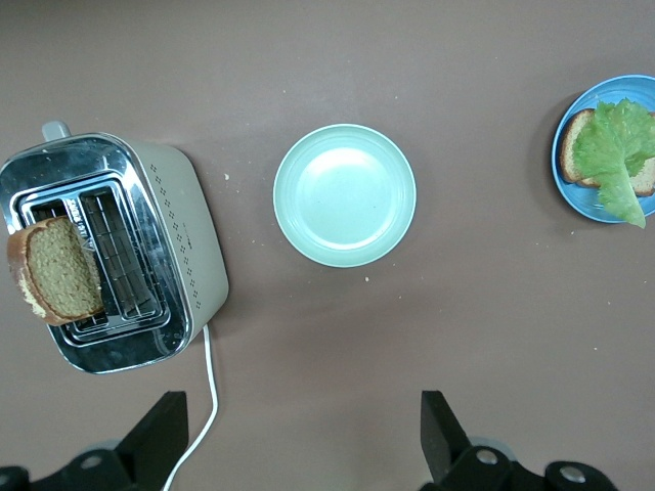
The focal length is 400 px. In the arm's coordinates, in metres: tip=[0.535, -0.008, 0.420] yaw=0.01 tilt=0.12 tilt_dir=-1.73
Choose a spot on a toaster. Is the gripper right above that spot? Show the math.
Toaster: at (194, 256)
Going straight down, the gripper lands at: (329, 234)
Offset right in the picture ~ -0.155 m
Offset up in the picture ~ -0.003 m
Picture right, in the arm's axes = (cos(yaw), sin(yaw)) = (cos(0.01), sin(0.01)) = (1.000, 0.010)
Picture up, in the arm's axes = (-sin(yaw), cos(yaw)) = (-0.010, 1.000)
Move = offset right * picture right + offset up * picture up = -0.155 * (1.000, 0.010) + (-0.003) * (-0.010, 1.000) = (-0.155, -0.005) m
New position = tip + move = (0.535, -0.008) + (-0.155, -0.005) = (0.380, -0.013) m
Distance to move = sqrt((-0.155)**2 + (-0.005)**2) = 0.155 m
Lined up (within 0.02 m)? 0.155 >= 0.02, so no
